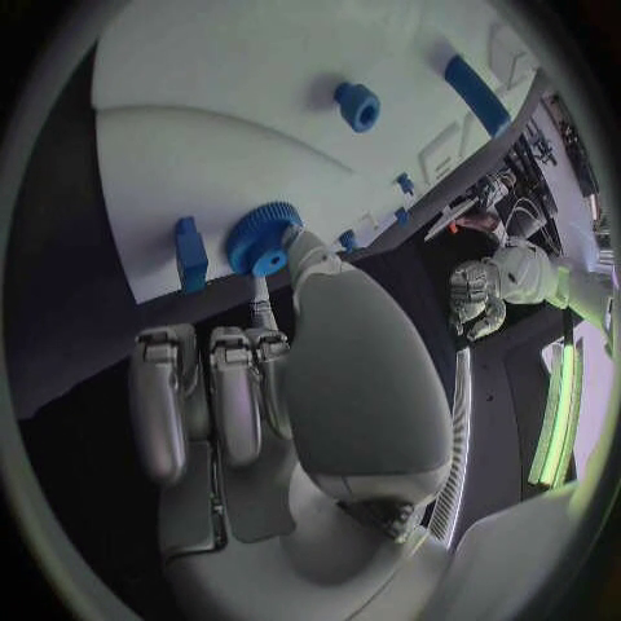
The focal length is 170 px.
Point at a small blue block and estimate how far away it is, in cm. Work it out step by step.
Position in the image: (193, 261)
Opposite edges: (187, 217), (195, 292)
Apparent size = sqrt((195 - 187)^2 + (292 - 217)^2) = 75 px
Real size: about 3.2 cm
Distance from the camera = focal length * real size / apparent size = 170 * 3.2 / 75 = 7.3 cm
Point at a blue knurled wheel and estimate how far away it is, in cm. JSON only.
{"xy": [255, 245], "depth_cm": 11.1}
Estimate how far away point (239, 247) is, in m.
0.108
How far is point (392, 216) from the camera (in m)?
0.270
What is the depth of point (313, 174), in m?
0.101
